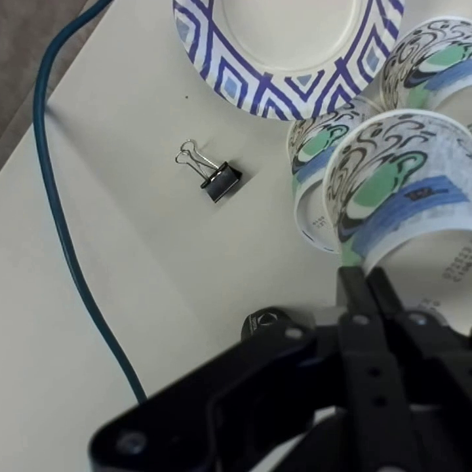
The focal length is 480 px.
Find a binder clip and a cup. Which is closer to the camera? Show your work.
Binder clip: pixel (223, 176), depth ≈ 41.5 cm
Cup: pixel (419, 218), depth ≈ 16.6 cm
Compare the depths: 16.6 < 41.5
Closer: cup
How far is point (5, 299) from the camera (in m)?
0.542
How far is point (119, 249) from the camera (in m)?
0.485
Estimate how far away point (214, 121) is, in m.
0.399
